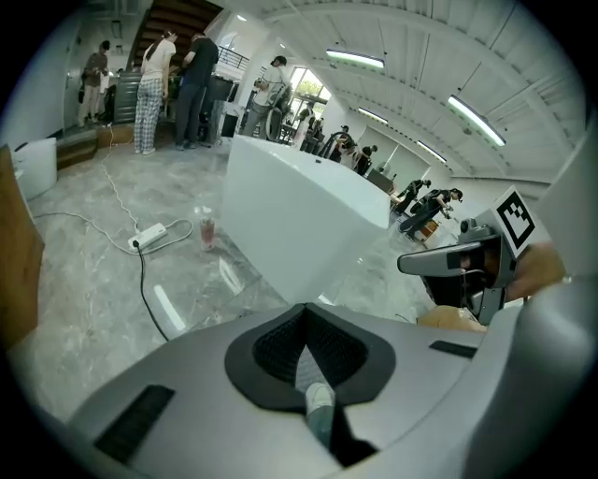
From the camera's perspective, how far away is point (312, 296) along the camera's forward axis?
0.64 meters

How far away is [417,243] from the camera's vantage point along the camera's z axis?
9.663ft

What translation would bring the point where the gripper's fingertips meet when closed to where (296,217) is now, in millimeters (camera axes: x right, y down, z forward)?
(-25, -115, 379)

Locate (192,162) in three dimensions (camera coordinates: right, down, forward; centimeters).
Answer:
(-128.9, -85.9, 130.5)

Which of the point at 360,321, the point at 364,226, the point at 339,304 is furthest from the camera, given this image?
the point at 339,304

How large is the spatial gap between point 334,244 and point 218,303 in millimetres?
555

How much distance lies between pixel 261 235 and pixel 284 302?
364 millimetres

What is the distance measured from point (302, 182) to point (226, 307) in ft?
1.97

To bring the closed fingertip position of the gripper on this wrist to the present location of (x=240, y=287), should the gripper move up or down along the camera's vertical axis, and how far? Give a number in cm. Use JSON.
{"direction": "down", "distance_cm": 20.5}

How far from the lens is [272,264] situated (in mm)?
659

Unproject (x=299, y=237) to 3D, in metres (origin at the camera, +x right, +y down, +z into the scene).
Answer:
(-0.008, 0.007, 0.510)

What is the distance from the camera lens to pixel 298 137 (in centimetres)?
79.9

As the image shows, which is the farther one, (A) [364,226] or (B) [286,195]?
(B) [286,195]

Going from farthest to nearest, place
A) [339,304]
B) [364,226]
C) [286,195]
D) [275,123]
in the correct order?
[275,123]
[339,304]
[286,195]
[364,226]

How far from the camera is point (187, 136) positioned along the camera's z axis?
1463mm

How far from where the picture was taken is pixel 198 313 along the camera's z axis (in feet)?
1.53

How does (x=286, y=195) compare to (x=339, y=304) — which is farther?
(x=339, y=304)

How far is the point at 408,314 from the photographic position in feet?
3.19

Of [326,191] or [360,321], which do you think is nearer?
[360,321]

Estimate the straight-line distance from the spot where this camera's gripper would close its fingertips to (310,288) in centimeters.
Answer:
51.3

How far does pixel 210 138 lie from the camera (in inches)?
82.08

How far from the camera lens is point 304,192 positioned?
0.44 metres

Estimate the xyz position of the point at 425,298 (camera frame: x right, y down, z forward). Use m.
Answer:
(1.481, 0.763, 1.279)

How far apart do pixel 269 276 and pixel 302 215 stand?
0.41 m

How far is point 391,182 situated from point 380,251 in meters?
1.48

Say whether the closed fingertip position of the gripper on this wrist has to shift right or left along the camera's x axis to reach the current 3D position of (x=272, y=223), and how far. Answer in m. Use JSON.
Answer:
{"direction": "left", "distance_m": 0.127}

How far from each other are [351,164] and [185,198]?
2.63 metres
